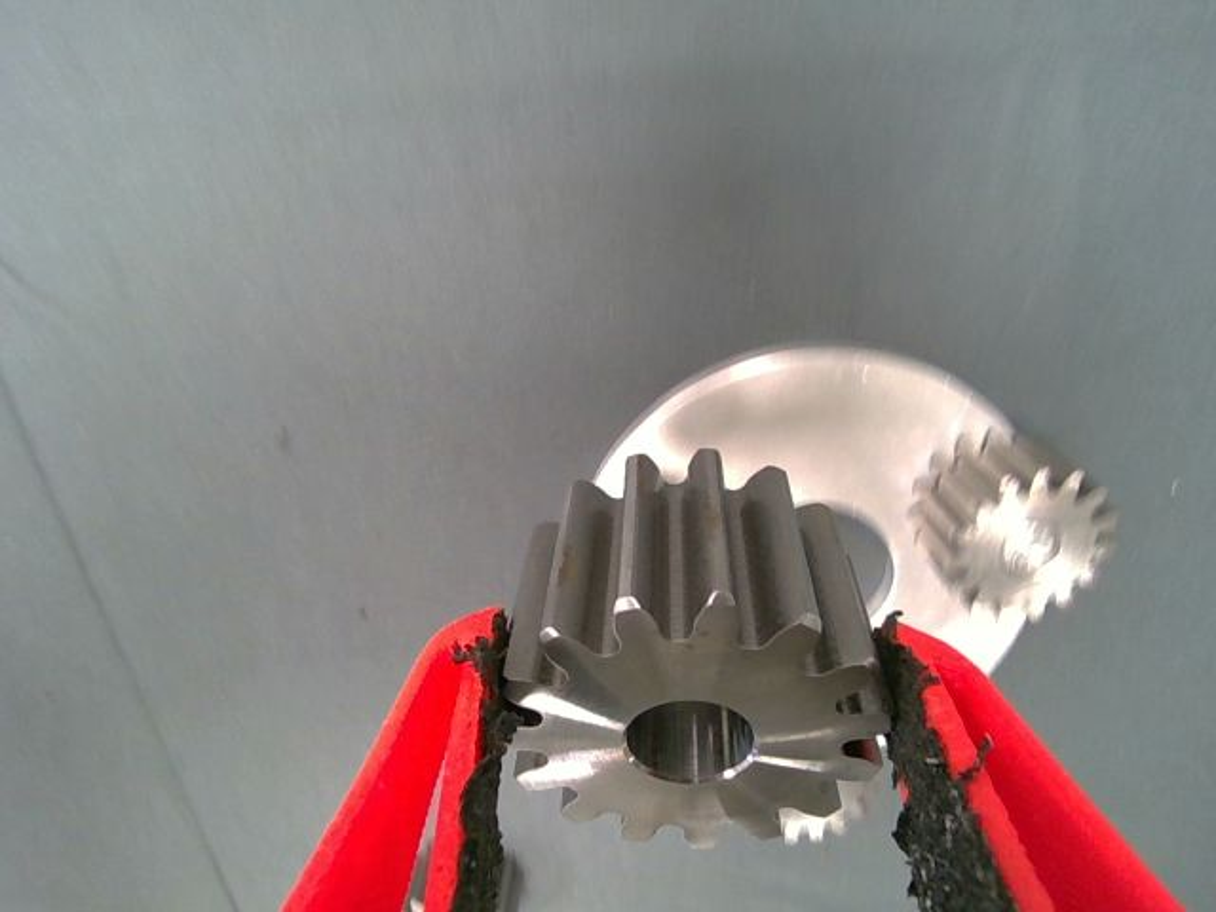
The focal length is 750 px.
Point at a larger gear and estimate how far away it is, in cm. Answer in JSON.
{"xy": [698, 654], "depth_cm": 8.2}
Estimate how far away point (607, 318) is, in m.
0.194
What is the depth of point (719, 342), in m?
0.197
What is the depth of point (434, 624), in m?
0.233
